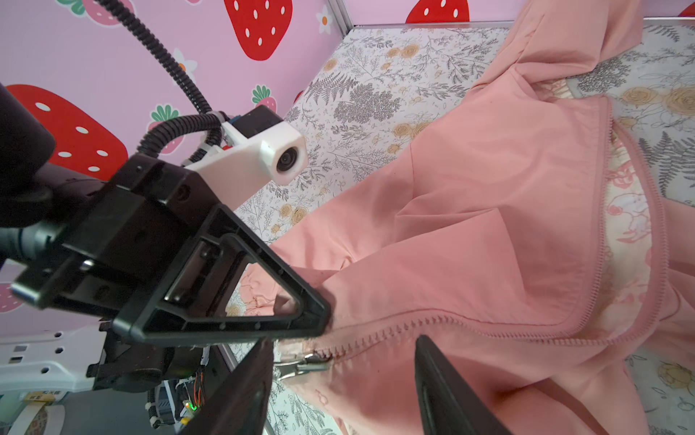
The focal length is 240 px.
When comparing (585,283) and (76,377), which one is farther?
(76,377)

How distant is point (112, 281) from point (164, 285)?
0.063 ft

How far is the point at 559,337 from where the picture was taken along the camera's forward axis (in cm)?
16.8

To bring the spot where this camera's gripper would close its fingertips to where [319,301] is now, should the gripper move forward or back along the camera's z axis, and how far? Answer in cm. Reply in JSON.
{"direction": "forward", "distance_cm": 2.8}

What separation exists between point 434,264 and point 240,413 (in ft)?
0.407

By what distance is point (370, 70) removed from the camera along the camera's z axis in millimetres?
560

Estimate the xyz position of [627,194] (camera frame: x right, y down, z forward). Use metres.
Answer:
(0.279, -0.016, 0.239)

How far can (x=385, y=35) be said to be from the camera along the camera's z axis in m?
0.591

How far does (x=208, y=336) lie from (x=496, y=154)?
33.2 cm

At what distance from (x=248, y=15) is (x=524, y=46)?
21.77 inches

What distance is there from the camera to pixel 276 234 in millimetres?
469

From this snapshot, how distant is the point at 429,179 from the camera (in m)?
0.340

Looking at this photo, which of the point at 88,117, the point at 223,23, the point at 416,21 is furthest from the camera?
the point at 416,21

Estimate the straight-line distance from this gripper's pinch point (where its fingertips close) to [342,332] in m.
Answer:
0.025

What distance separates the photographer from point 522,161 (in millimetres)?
277

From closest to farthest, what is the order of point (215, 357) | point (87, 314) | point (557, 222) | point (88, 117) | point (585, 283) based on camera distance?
point (87, 314) < point (585, 283) < point (557, 222) < point (215, 357) < point (88, 117)

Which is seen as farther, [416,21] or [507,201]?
[416,21]

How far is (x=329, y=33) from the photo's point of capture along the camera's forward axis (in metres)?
0.705

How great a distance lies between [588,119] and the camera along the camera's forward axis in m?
0.267

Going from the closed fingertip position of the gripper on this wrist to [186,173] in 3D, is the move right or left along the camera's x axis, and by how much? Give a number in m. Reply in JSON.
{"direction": "left", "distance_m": 0.069}

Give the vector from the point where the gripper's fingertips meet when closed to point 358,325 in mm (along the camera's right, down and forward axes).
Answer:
(8, 1, 25)

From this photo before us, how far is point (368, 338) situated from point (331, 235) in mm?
277

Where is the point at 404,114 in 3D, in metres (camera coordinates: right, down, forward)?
(0.115, -0.171, 0.454)

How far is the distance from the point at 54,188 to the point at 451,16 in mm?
667

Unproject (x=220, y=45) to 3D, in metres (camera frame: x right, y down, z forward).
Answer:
(-0.271, -0.343, 0.537)

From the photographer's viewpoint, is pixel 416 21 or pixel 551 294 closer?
pixel 551 294

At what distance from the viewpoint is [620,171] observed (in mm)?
250
